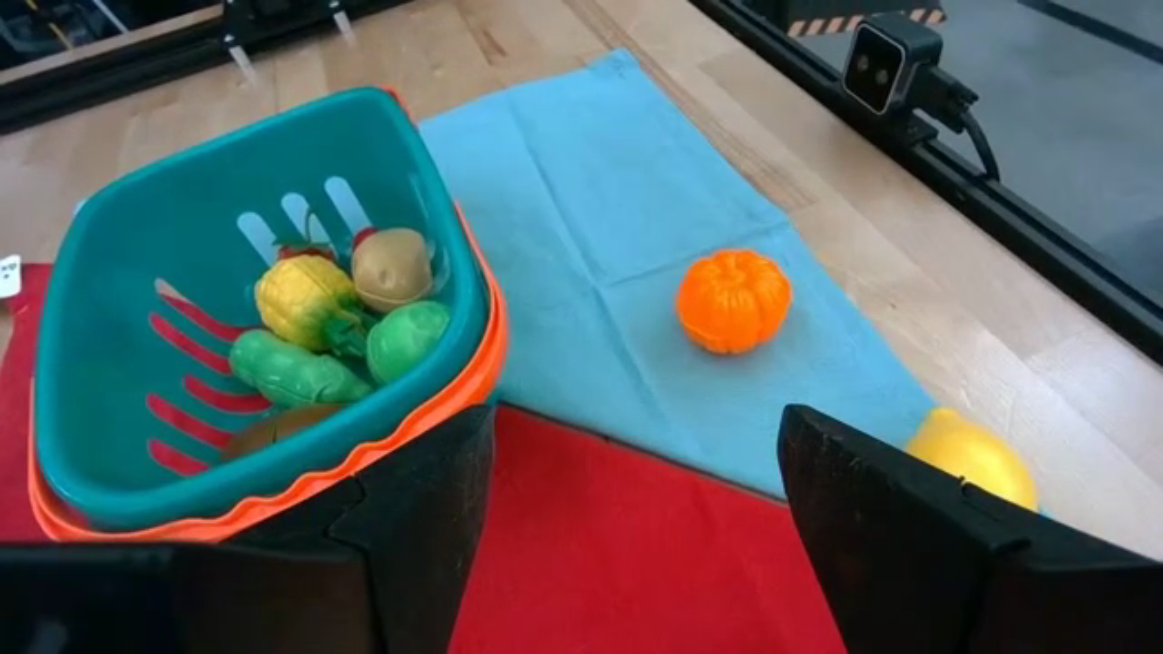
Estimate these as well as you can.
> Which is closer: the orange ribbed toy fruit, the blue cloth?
The orange ribbed toy fruit, it seems.
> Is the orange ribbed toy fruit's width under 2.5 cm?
Nope
